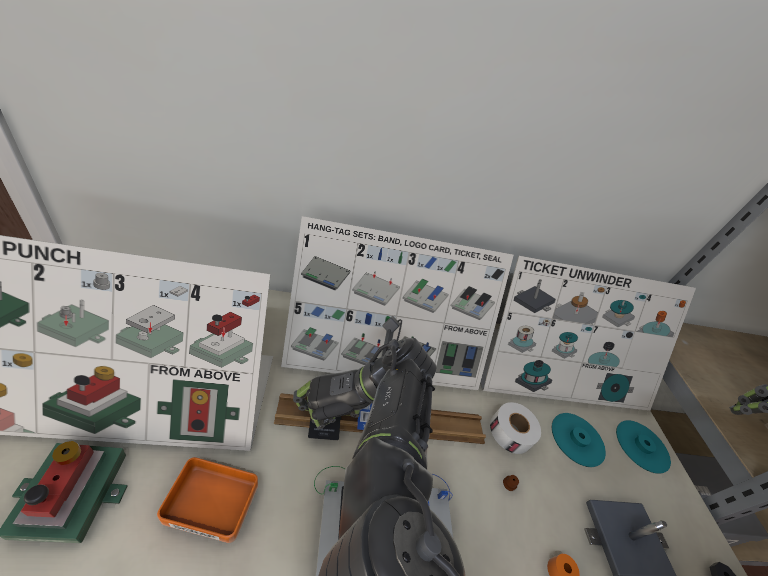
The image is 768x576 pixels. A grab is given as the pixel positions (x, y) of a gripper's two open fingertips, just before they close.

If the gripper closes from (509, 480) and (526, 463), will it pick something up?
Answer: No

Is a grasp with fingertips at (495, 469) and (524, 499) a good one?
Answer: Yes

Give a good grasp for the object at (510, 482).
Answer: [[500, 493], [518, 474]]

